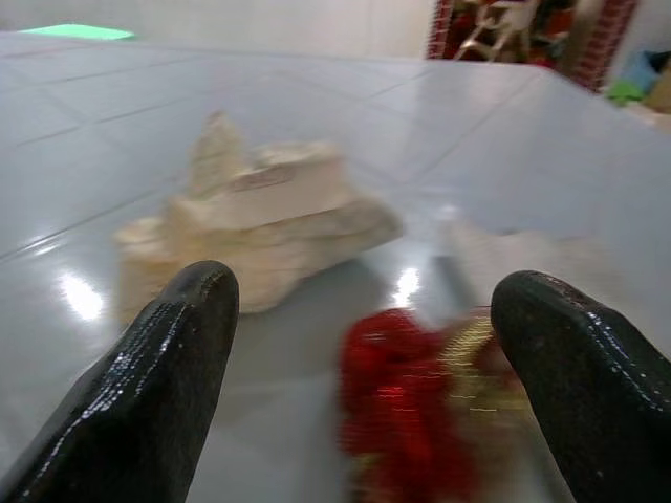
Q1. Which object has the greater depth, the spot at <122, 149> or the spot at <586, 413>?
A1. The spot at <122, 149>

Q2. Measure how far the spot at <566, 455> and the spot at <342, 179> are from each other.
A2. 4.6 inches

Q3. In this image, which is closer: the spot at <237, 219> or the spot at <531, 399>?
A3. The spot at <531, 399>

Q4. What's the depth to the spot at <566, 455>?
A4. 2.9 inches

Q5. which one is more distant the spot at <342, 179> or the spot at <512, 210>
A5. The spot at <512, 210>

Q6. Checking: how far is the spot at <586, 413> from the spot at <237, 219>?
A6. 4.6 inches

